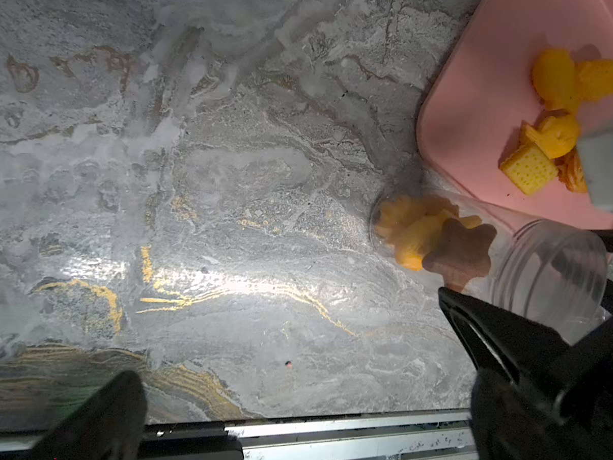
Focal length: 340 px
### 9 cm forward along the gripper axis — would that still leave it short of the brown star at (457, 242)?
yes

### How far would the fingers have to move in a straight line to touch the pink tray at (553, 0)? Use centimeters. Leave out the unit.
35.4

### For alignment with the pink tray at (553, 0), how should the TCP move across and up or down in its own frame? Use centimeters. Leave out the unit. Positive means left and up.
[-20.8, 10.0]

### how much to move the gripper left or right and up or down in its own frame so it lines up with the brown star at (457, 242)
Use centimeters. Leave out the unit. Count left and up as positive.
[-9.0, -2.6]

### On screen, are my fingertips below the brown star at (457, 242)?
yes

